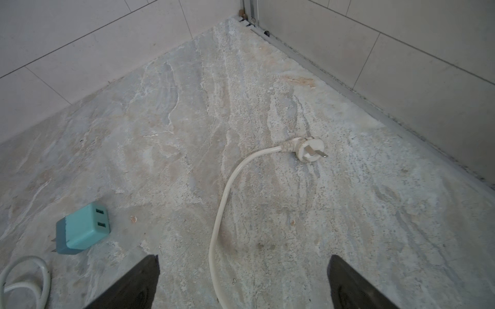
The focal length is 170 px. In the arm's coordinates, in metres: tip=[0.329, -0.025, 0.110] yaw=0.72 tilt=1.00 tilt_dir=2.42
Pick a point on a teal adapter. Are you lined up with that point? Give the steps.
Teal adapter: at (83, 228)
Going straight down, the gripper lands at: (255, 268)
Offset right in the image ≈ -0.199 m
Offset up in the image ≈ 0.040 m
Image right, in the arm's axes = (cos(yaw), sin(yaw)) = (cos(0.72), sin(0.72)) = (0.752, 0.659)
Image up, in the arm's axes = (-sin(yaw), cos(yaw)) = (-0.659, 0.752)
Move = offset right × image right + offset up × image up = -0.199 × (0.752, 0.659) + 0.040 × (-0.659, 0.752) = (-0.176, -0.101) m
Target = tip + move = (0.329, -0.025) + (-0.176, -0.101) = (0.153, -0.126) m
Distance to move = √((-0.176)² + (-0.101)²) = 0.203 m
Lined up (within 0.02 m)? 0.203 ≥ 0.02, so no
